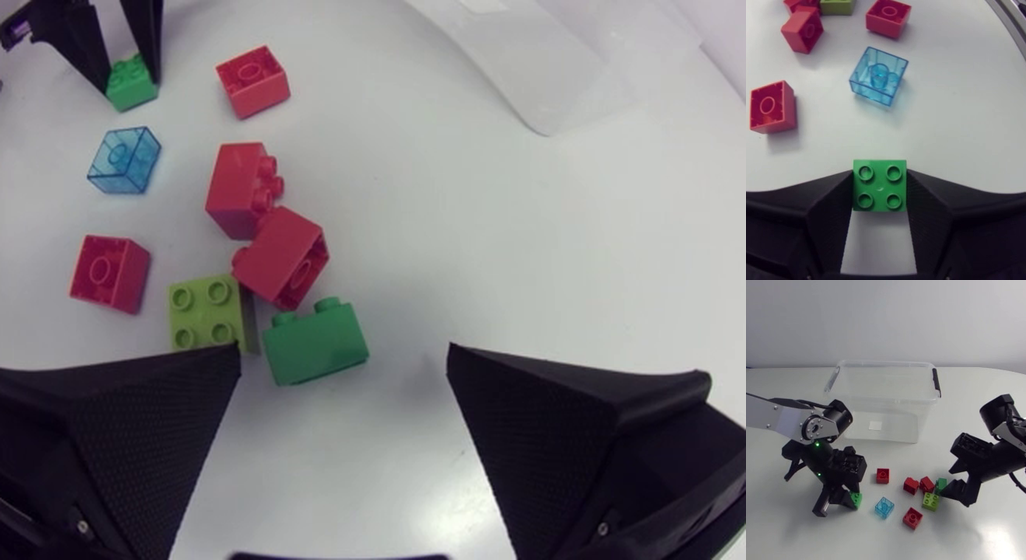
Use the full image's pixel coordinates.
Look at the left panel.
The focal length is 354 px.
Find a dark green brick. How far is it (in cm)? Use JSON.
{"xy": [317, 342], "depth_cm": 11.4}
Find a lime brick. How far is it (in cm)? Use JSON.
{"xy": [209, 313], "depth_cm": 12.8}
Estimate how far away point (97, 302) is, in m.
0.126
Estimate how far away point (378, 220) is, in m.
0.157
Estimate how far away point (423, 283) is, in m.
0.147
